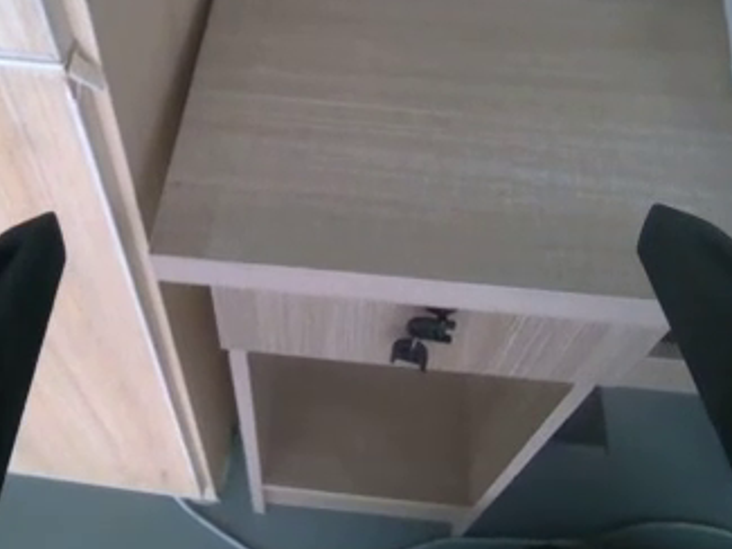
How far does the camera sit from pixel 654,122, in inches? 20.3 in
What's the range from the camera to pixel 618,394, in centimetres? 121.8 cm
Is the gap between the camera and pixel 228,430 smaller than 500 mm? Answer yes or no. no
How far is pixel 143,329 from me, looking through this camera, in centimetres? 56.1 cm
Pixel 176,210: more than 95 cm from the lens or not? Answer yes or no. no
